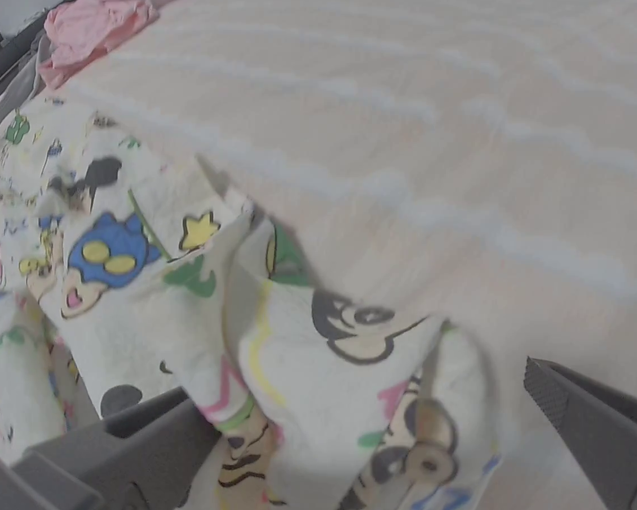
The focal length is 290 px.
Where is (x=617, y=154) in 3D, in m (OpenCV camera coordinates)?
(0.163, -0.053, 0.102)

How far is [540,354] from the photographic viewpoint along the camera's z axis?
0.09m

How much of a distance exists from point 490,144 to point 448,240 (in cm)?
6.7

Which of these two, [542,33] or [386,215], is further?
[542,33]

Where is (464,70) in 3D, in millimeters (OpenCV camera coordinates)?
(103, -136, 170)

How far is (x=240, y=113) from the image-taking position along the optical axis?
195 mm

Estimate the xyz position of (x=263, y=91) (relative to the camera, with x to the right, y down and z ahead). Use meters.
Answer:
(-0.046, -0.122, 0.203)

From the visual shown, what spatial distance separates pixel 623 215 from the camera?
9.0 centimetres

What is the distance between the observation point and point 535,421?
0.08 meters

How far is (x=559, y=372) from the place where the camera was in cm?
6.3

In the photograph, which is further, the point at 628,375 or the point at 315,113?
the point at 315,113

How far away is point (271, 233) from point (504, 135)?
0.13 meters

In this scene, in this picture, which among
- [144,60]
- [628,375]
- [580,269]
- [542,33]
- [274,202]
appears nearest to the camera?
[628,375]

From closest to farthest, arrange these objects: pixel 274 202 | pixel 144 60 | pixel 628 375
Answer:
pixel 628 375, pixel 274 202, pixel 144 60

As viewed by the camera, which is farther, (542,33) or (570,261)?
(542,33)

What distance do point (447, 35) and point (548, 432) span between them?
0.961 ft

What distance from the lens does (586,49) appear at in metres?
0.14

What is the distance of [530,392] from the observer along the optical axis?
0.251 ft

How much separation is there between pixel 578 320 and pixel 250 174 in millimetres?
176

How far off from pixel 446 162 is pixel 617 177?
0.318ft

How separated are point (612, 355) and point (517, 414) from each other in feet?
0.15

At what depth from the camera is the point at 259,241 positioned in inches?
4.59

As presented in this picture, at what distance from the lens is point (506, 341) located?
0.09 meters
